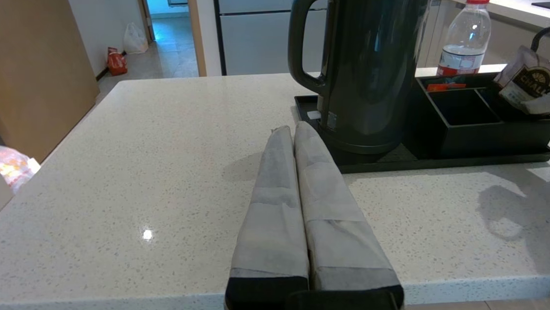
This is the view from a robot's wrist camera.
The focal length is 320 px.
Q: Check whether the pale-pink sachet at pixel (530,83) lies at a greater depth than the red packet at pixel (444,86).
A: nope
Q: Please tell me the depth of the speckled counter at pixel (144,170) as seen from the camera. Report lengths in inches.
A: about 19.1in
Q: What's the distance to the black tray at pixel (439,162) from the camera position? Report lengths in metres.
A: about 0.476m
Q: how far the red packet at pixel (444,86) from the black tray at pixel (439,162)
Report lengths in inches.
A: about 5.4in
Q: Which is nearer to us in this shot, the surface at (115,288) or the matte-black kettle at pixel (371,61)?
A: the surface at (115,288)
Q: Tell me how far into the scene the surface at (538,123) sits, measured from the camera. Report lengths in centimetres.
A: about 46.6cm
